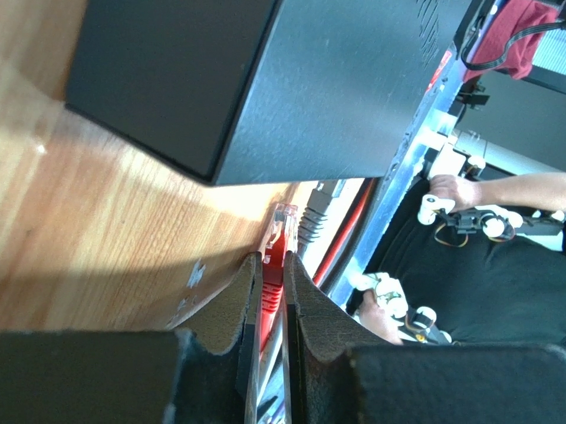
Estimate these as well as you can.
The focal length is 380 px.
**Question:** Please report the distance between the lens and the spot at (37,311). Answer in metres.
**Answer:** 0.063

**Question:** Who's closer to the camera, the spot at (249,149) or the red plug at (278,239)?
**Answer:** spot at (249,149)

**Question:** the camera and the spot at (466,307) more than 0.39 m apart? (Y/N)
**Answer:** Y

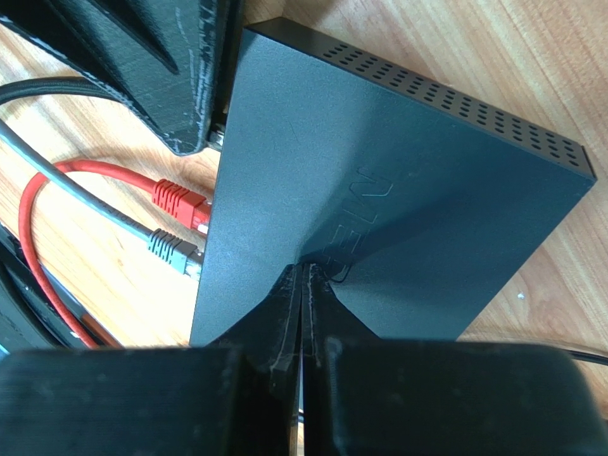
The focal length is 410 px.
**Question:** Please report the distance between the lens and the red plug at (180,202). Answer in metres.
**Answer:** 0.172

**Question:** Who's closer to the camera, the gray plug at (169,249) or the spot at (432,116)?
**Answer:** spot at (432,116)

**Question:** the camera and the spot at (9,81) more than 0.1 m apart? (Y/N)
**Answer:** Y

